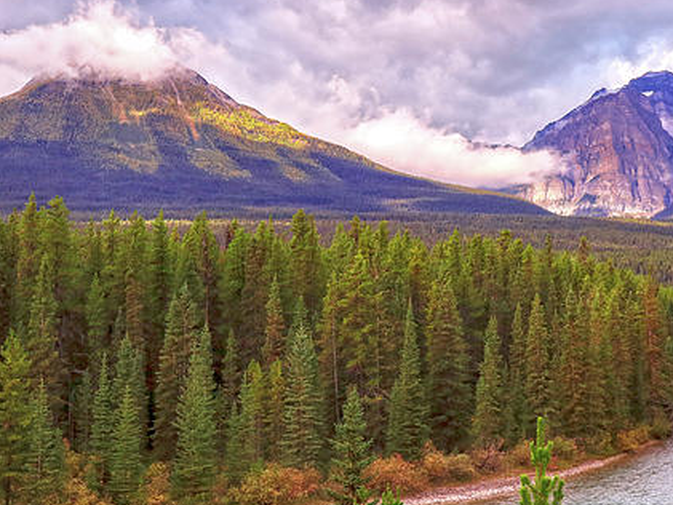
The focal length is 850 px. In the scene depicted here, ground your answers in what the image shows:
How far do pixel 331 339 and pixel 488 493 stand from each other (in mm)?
18531

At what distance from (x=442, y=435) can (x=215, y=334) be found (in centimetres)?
2244

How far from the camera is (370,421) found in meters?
71.2

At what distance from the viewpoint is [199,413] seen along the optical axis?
64.0 metres

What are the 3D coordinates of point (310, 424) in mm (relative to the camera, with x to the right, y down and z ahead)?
(-1857, 13640, 68148)

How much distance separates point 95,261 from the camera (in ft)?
261

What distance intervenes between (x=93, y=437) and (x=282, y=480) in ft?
44.9

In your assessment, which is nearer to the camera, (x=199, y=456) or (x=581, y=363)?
(x=199, y=456)

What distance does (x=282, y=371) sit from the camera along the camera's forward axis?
70.4m

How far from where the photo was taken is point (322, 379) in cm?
7124

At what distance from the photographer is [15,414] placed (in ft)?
206

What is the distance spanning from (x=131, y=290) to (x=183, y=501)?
1920cm

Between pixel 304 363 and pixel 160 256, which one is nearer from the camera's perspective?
pixel 304 363

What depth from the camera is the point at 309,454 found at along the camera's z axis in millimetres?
67103

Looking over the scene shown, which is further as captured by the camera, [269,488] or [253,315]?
[253,315]

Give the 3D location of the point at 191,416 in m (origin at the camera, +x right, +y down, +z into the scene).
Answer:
(-10.29, 11.97, 64.18)

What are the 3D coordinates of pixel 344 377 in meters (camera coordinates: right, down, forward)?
(0.84, 11.00, 74.77)

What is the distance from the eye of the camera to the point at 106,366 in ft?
231

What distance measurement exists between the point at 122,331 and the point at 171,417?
28.5 feet

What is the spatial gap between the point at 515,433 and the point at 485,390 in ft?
22.4

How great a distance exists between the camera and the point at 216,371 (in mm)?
78195
